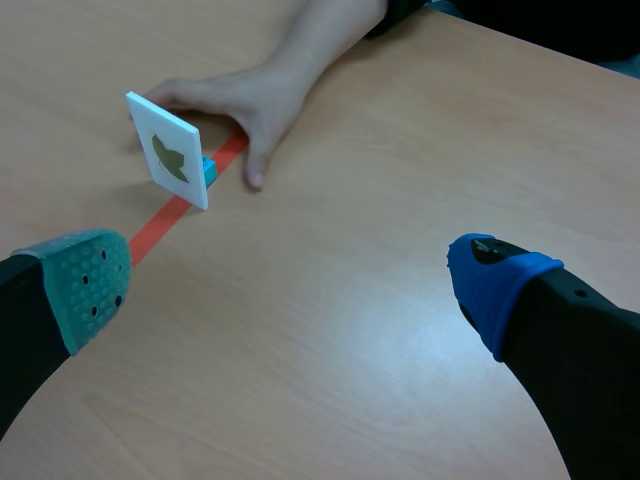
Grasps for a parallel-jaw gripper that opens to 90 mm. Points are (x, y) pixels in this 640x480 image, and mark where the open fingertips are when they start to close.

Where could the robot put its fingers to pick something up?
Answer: [[129, 121], [212, 162]]

